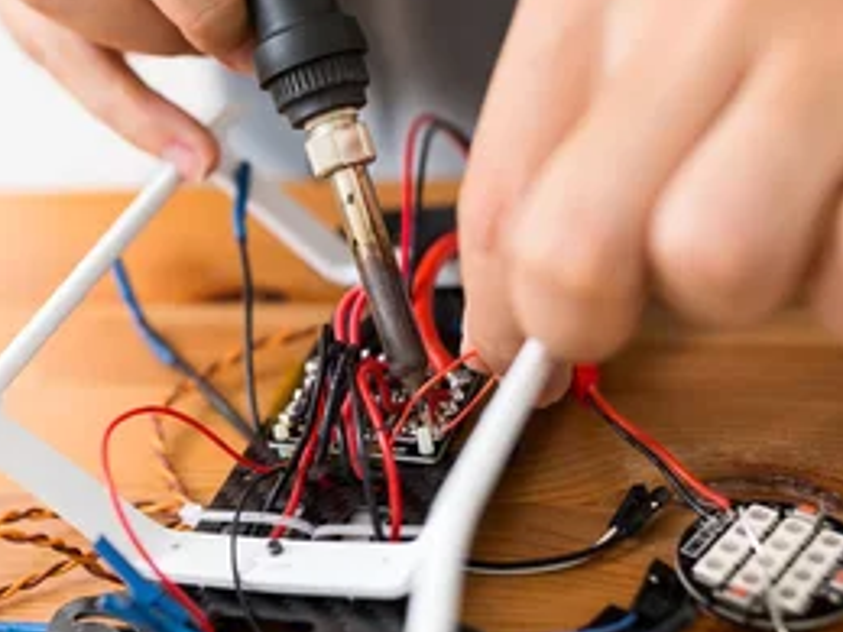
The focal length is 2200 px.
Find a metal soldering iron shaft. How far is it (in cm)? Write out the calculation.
Position in the image: (368, 238)
Edges: (329, 115), (416, 387)
Apparent size = √((416 - 329)² + (387 - 115)²) = 286 px
Actual size ≈ 5.4 cm
Depth = focal length · actual size / apparent size = 2200 · 5.4 / 286 = 41.5 cm
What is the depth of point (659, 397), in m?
0.439
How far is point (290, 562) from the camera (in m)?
0.386
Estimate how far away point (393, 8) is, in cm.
59.5
